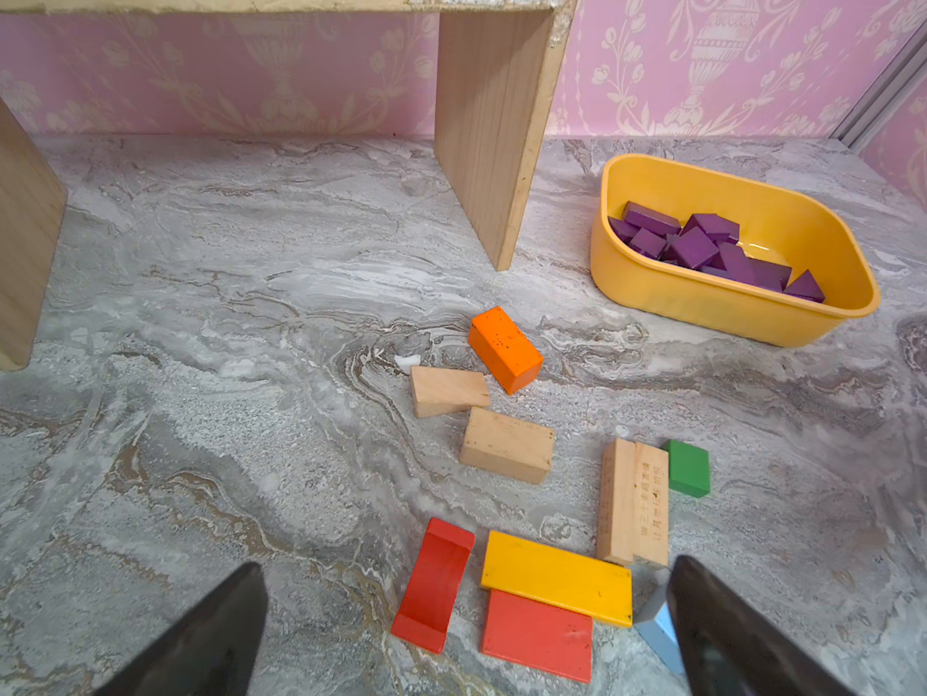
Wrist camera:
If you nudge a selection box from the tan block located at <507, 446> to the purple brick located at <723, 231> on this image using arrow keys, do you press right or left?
right

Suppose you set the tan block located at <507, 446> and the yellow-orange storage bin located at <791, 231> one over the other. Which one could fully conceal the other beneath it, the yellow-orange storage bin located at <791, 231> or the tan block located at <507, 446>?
the yellow-orange storage bin

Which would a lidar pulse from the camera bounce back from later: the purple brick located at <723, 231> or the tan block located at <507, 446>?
the purple brick

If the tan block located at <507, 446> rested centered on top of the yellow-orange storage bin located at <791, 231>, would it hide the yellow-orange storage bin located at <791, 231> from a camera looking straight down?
no

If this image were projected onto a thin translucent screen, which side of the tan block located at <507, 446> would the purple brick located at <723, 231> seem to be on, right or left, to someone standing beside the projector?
right

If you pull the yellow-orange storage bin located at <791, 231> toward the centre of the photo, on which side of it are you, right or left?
left

